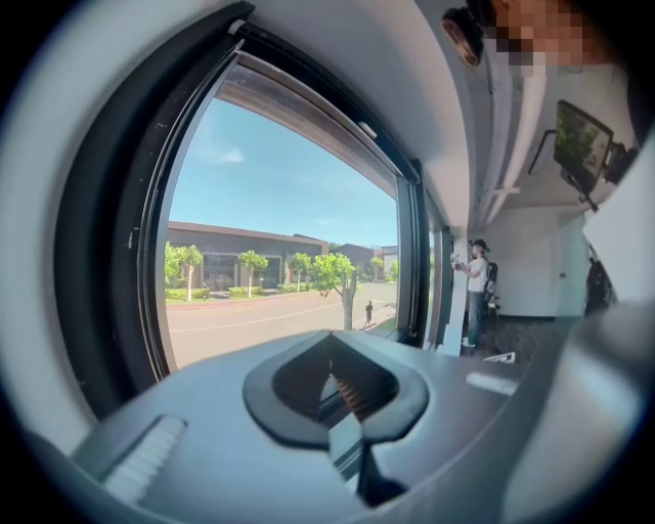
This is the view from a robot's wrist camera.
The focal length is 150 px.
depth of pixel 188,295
roughly 8 inches
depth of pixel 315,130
roughly 14 inches
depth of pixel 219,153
roughly 9 inches
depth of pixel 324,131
roughly 15 inches
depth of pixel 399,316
roughly 25 inches
